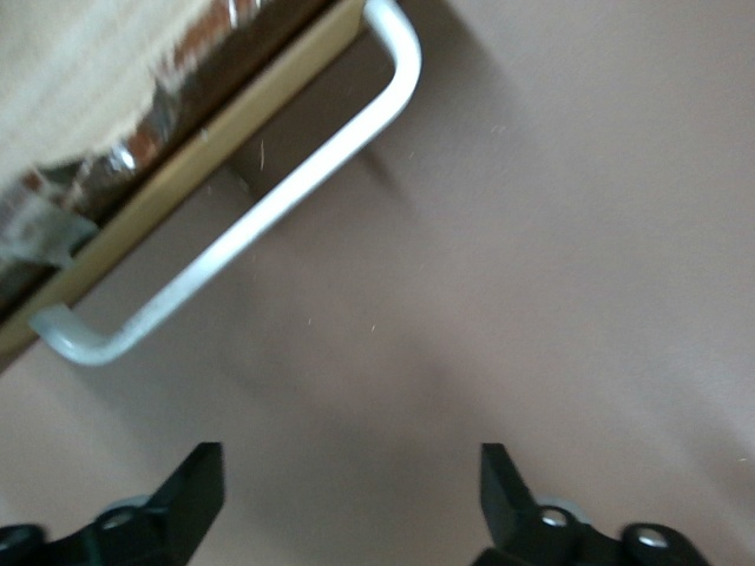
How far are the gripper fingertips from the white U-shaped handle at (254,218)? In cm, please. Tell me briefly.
Close to 9.3cm.
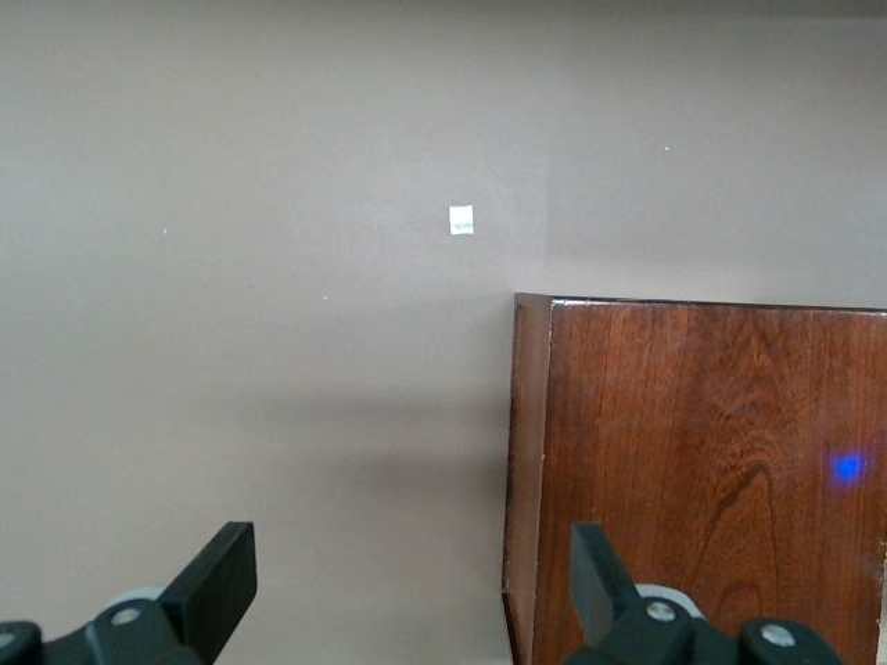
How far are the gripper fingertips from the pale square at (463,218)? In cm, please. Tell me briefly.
Close to 44.5cm.
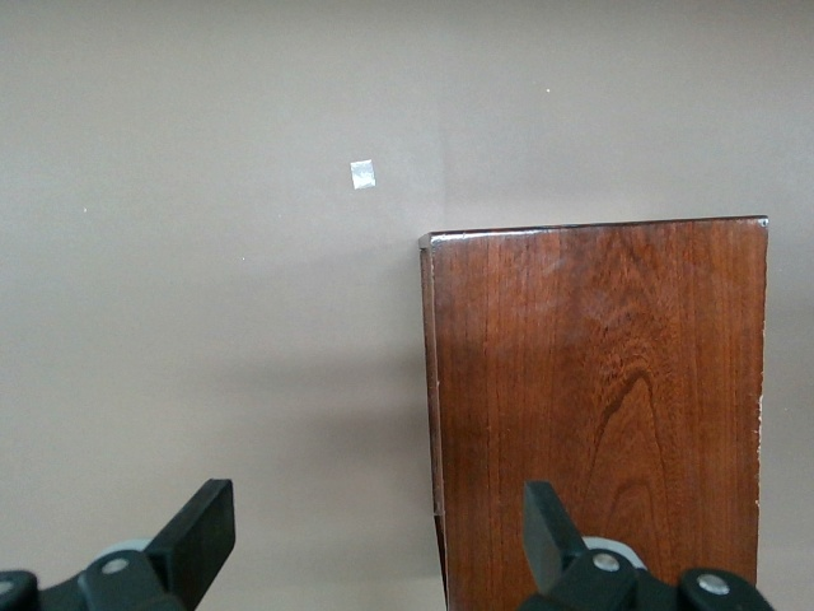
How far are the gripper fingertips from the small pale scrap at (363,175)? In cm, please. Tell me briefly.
Close to 44.8cm.
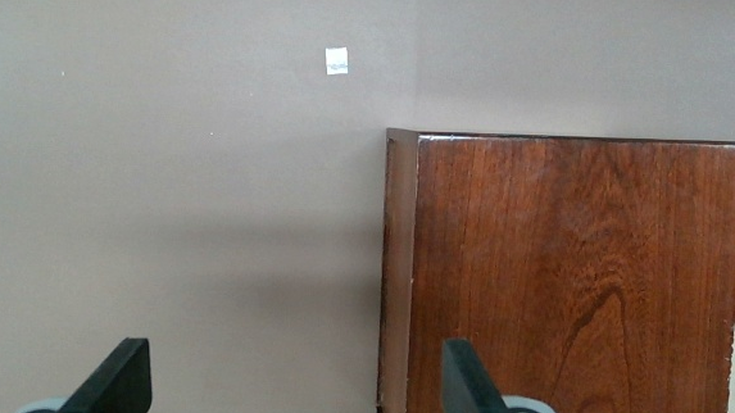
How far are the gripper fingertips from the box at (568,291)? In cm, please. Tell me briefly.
Close to 29.0cm.
